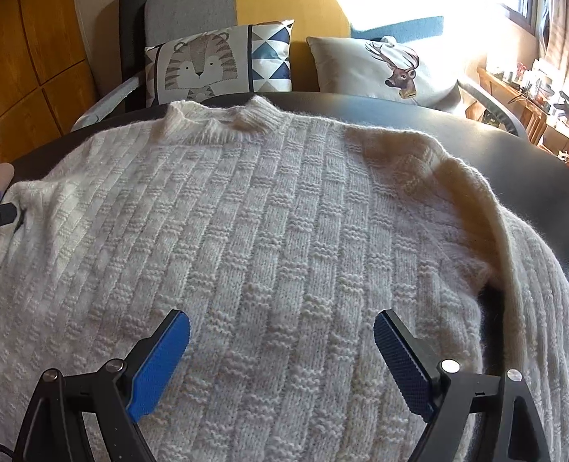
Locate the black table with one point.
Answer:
(542,180)

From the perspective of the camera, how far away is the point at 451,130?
11.73 inches

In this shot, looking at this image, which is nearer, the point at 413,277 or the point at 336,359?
the point at 336,359

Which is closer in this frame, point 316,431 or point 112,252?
point 316,431

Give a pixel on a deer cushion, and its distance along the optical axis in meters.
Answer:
(384, 68), 0.596 meters

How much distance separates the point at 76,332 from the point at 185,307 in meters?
0.085

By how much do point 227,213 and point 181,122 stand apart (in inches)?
6.12

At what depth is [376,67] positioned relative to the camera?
59.8 centimetres

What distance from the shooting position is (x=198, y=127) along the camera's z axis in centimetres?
24.3

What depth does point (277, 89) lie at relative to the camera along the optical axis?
69.4 cm

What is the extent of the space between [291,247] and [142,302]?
10.1cm

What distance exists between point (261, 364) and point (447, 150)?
30.8cm

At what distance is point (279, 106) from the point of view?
1.078ft

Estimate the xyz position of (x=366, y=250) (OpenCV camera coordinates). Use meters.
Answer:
(0.053, 0.012, 0.158)

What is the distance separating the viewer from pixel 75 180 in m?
0.214

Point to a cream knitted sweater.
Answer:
[277, 222]

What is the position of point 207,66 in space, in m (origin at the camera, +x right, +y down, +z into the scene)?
(-0.236, -0.516, 0.653)

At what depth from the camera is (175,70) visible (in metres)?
0.658

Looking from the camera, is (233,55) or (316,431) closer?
(316,431)

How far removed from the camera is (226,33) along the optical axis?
617 mm

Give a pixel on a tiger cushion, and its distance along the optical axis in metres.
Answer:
[210, 64], 0.651 metres
